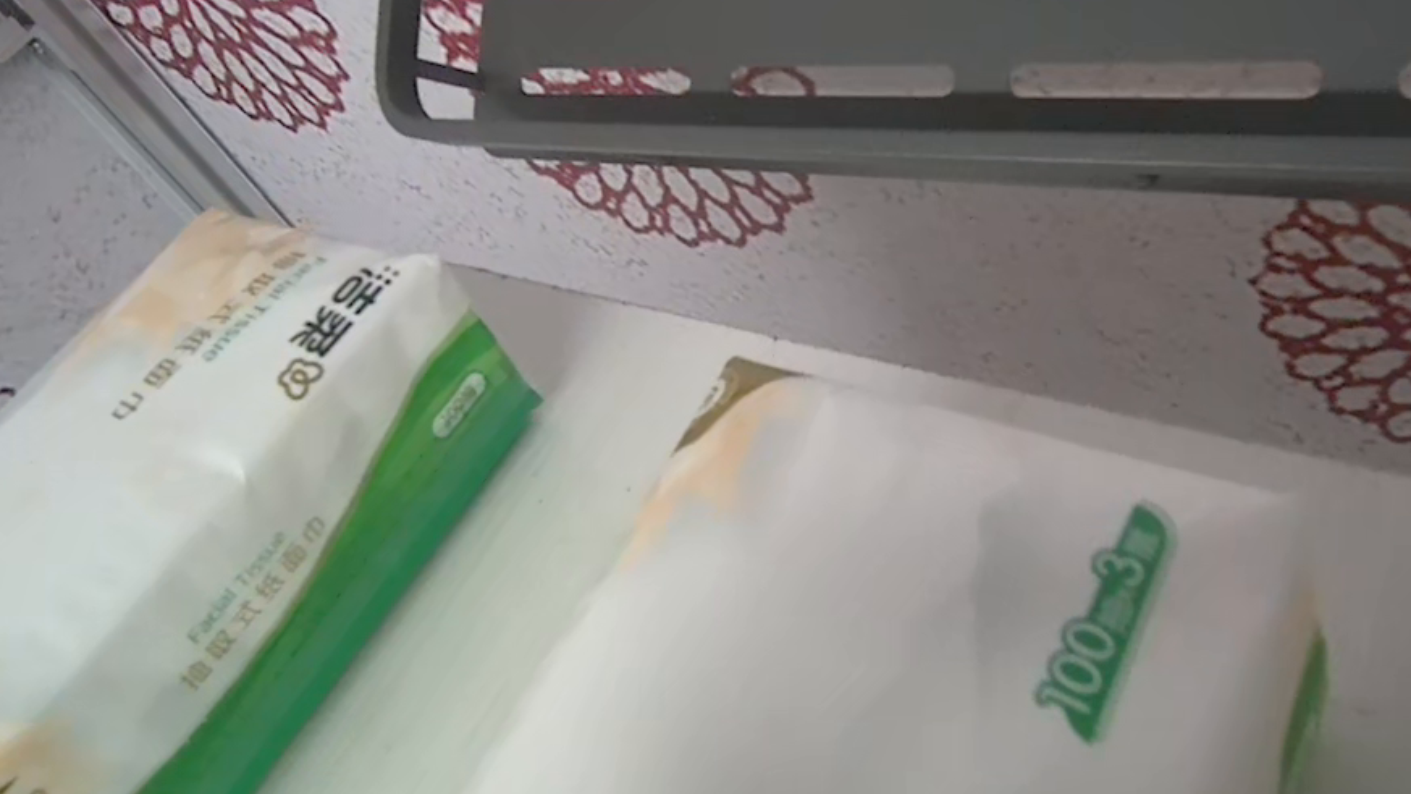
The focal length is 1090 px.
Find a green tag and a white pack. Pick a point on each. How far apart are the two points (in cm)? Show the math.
Green tag: pixel (1128, 570), depth ≈ 12.3 cm
White pack: pixel (912, 718), depth ≈ 11.9 cm
Difference in the image plane ≈ 2.9 cm
Depth difference = 12.3 − 11.9 = 0.4 cm
Total distance = √(difference in the image plane² + depth difference²) = √(2.9² + 0.4²) = 2.9 cm
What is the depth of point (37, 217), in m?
0.67
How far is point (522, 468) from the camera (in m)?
0.25
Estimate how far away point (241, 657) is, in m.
0.20
